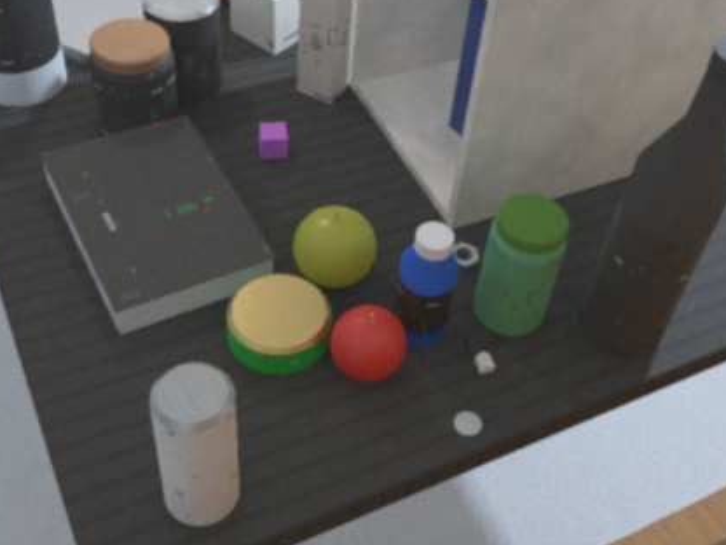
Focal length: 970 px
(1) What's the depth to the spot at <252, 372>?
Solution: 0.804 m
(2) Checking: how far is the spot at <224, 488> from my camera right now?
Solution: 0.685 m
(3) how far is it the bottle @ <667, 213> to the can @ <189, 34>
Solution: 0.501 m
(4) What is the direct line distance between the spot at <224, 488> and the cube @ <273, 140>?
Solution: 0.389 m
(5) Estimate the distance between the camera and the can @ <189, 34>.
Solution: 0.950 m
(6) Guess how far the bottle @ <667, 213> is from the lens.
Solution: 0.709 m
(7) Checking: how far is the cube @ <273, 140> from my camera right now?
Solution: 0.956 m
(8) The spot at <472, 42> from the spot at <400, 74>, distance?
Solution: 0.157 m
